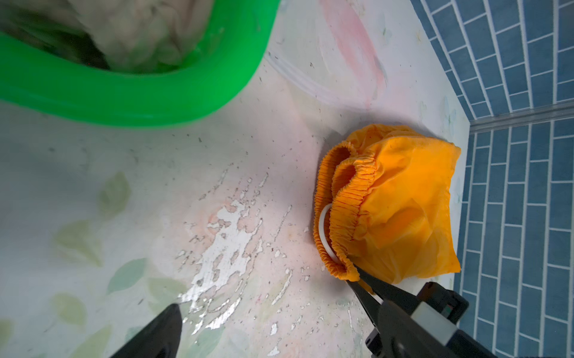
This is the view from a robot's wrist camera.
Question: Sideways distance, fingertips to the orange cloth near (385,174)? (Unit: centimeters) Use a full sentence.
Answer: To line the gripper up with the orange cloth, it needs to move 14.2 centimetres to the right.

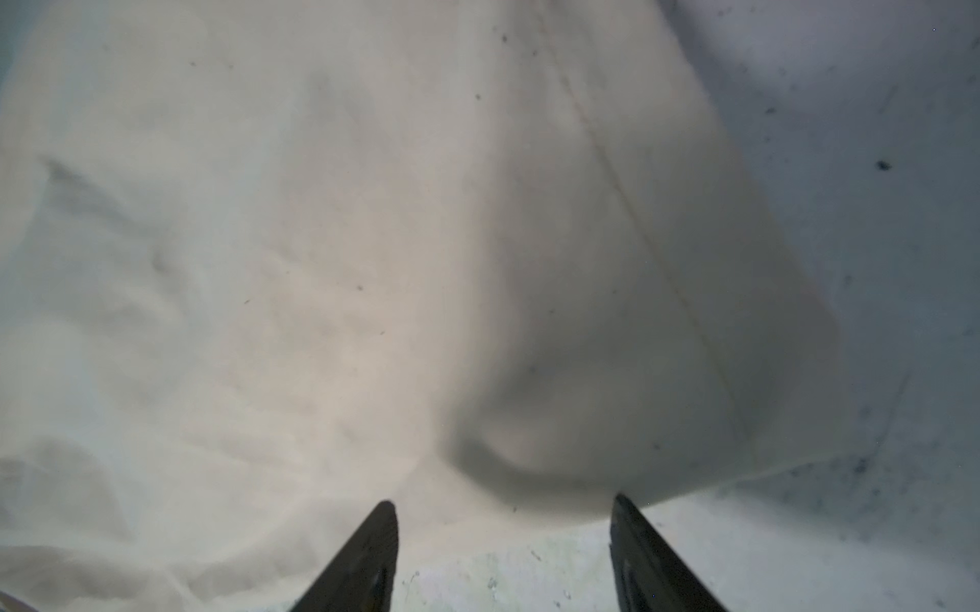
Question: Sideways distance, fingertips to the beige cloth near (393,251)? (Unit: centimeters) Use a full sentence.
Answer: To line the gripper up with the beige cloth, it needs to move 3.1 centimetres to the left.

